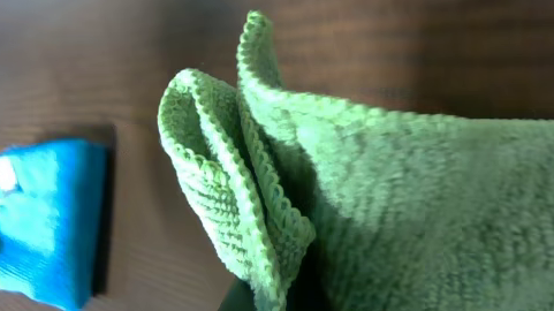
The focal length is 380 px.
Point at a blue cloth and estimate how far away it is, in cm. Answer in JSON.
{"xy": [43, 177], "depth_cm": 27.2}
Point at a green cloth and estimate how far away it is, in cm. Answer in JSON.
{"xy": [473, 217], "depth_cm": 9.7}
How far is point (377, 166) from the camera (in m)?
0.089
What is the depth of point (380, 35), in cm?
16.6
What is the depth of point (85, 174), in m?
0.265
